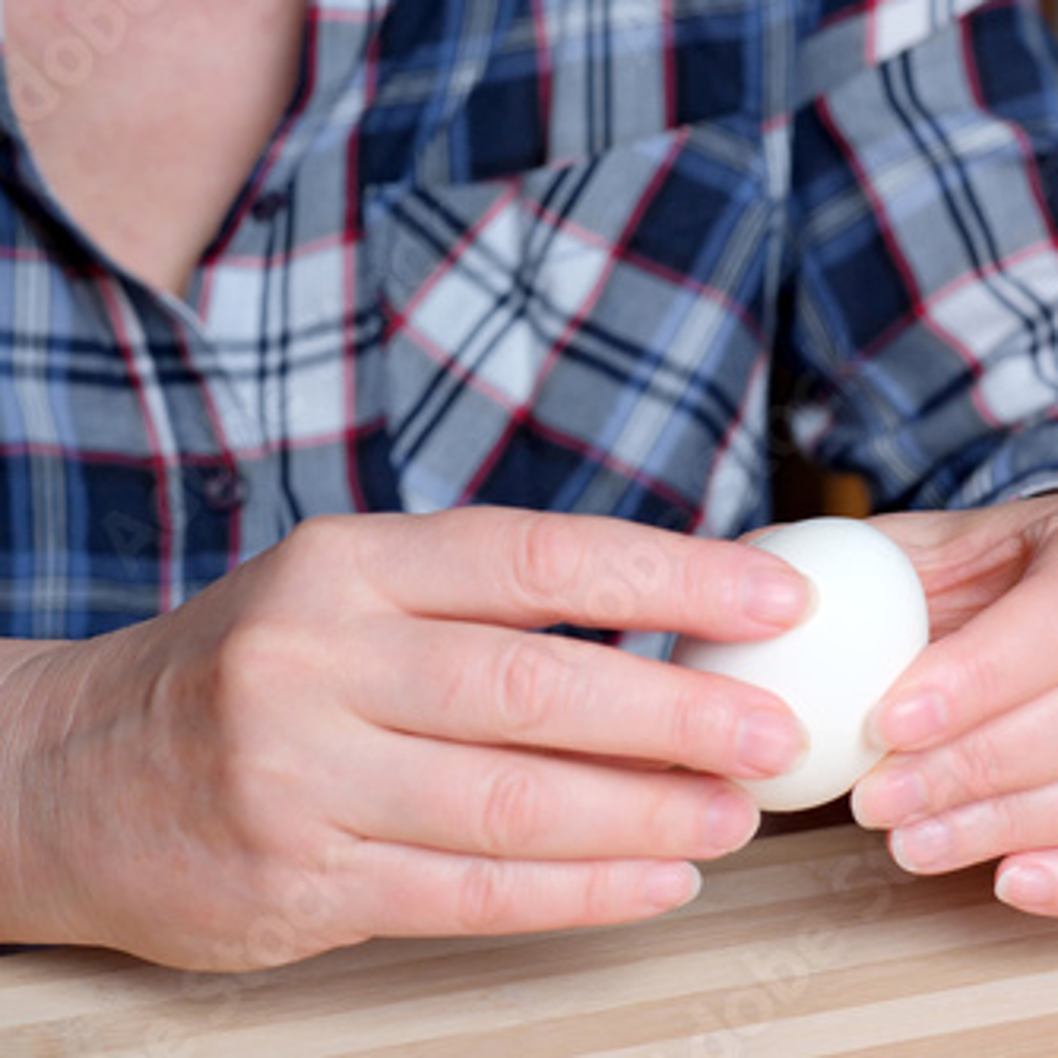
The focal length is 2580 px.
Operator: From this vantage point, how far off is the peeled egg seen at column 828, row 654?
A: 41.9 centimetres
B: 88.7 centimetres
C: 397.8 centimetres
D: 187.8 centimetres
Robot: A: 41.9 centimetres
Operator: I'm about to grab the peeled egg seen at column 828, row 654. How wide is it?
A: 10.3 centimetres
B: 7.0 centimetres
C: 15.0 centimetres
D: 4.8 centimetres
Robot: D: 4.8 centimetres
